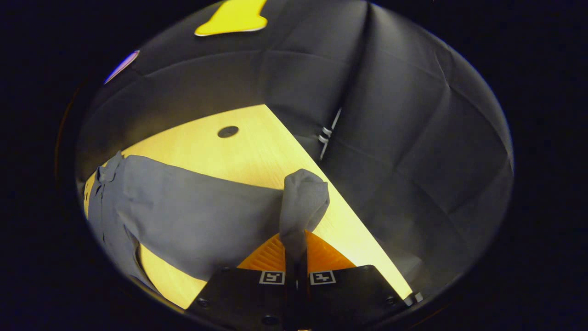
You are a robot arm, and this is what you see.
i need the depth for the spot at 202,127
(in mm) 331mm
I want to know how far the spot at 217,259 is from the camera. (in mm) 124mm
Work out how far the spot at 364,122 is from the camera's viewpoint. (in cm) 39.8cm
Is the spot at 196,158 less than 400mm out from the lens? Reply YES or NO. YES
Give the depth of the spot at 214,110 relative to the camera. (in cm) 35.9cm
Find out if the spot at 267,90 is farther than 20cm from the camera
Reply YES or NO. YES
